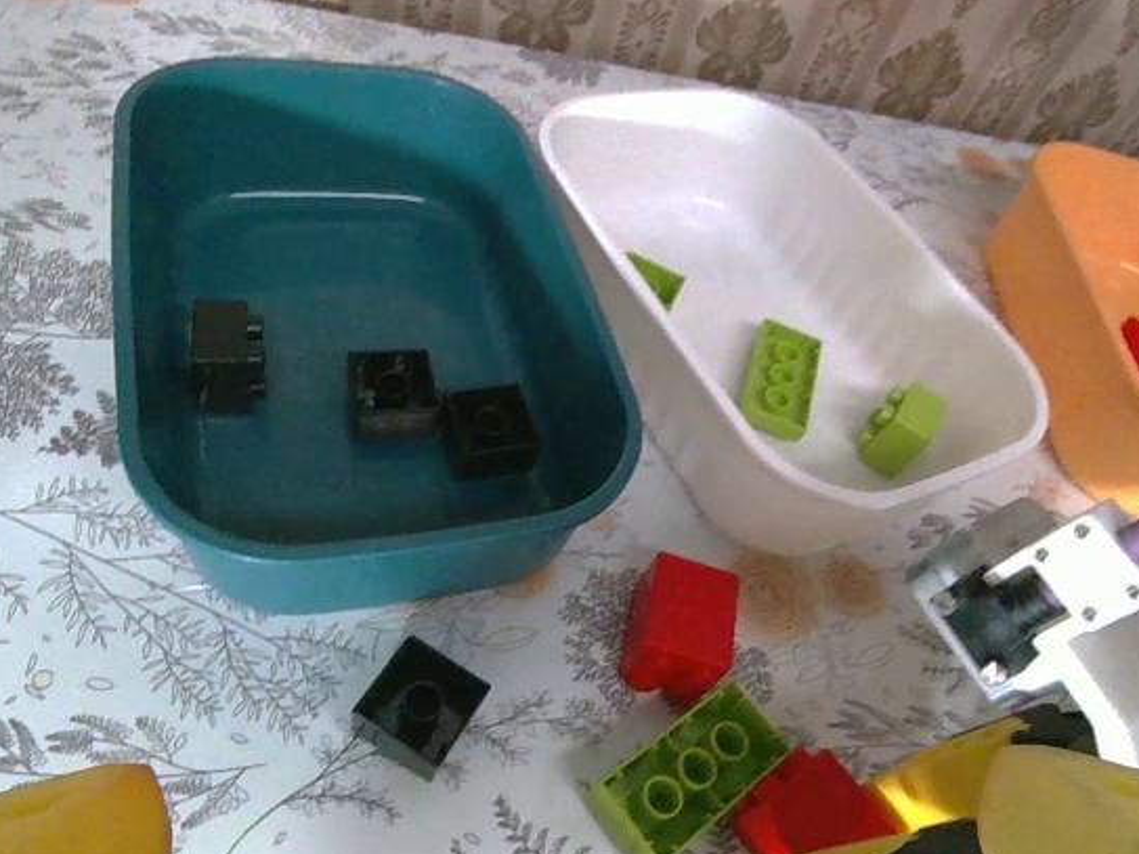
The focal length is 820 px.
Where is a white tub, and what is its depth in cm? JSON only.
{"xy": [718, 162], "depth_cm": 44.8}
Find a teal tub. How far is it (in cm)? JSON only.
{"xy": [361, 550], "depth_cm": 22.9}
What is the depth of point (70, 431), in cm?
30.1
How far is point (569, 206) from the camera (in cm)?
34.5
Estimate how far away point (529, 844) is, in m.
0.261
